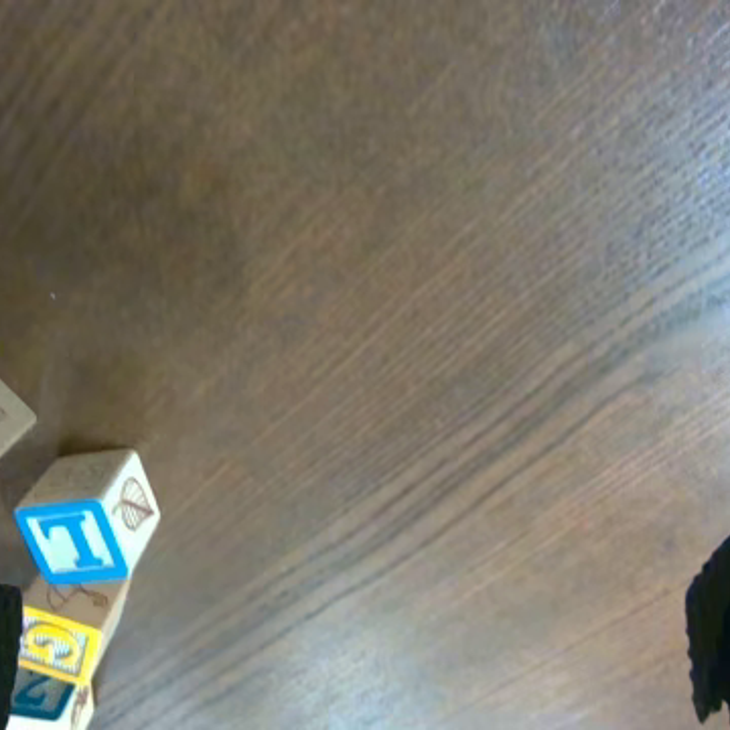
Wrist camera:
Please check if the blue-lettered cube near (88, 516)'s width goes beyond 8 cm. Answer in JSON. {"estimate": false}
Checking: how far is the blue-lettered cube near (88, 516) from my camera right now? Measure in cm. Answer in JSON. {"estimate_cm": 20.0}
